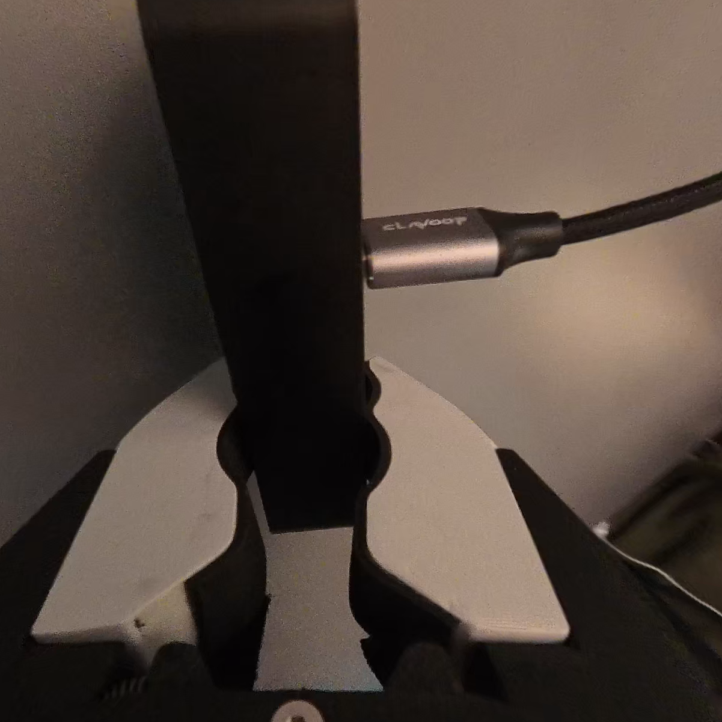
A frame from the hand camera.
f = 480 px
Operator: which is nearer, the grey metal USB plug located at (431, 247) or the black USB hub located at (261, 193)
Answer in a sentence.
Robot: Out of the grey metal USB plug located at (431, 247) and the black USB hub located at (261, 193), closest to the camera is the black USB hub.
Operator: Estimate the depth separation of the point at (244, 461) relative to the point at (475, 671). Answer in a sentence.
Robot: Taking the point at (475, 671) as the reference, the point at (244, 461) is farther away by 38 mm.
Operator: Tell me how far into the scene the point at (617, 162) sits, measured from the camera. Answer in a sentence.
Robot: Along the camera's viewing axis, the point at (617, 162) is 184 mm out.
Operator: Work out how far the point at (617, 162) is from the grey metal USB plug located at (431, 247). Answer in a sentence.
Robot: distance from the point at (617, 162) to the grey metal USB plug located at (431, 247) is roughly 126 mm
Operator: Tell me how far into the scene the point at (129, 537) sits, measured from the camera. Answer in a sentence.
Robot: Looking through the camera, the point at (129, 537) is about 70 mm away.
